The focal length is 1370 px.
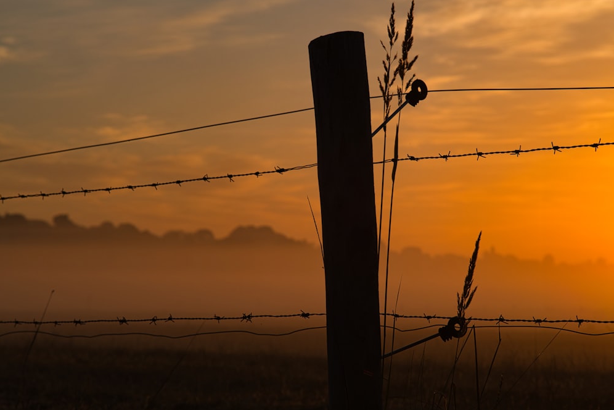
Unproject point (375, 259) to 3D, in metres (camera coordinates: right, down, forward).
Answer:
(0.29, 0.23, 5.84)

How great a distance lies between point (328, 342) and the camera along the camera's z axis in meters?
5.93

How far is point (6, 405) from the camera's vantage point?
14.1 meters

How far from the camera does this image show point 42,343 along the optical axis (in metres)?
30.9

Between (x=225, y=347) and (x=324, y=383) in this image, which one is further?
(x=225, y=347)

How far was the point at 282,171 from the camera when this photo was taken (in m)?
8.38

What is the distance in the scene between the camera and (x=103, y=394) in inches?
660

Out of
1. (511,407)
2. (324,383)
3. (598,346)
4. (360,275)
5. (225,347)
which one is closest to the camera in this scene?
(360,275)

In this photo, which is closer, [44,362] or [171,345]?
[44,362]

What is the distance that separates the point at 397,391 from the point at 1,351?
8.85 meters

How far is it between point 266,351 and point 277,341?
32262 millimetres

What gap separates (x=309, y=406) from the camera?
1574 cm

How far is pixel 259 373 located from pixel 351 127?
55.8 ft

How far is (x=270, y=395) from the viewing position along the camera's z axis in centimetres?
1739

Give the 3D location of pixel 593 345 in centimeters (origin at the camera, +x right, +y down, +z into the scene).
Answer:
(1586, 775, 7581)

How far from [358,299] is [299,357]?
25.7m

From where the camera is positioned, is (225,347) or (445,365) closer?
(445,365)

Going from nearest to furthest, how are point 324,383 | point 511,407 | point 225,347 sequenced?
point 511,407 → point 324,383 → point 225,347

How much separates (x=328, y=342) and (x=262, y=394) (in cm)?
1163

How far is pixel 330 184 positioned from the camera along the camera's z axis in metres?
5.89

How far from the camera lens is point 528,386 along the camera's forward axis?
19.8 metres

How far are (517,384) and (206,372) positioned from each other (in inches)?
202

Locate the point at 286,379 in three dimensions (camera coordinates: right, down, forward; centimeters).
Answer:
(-32, 271, 2134)
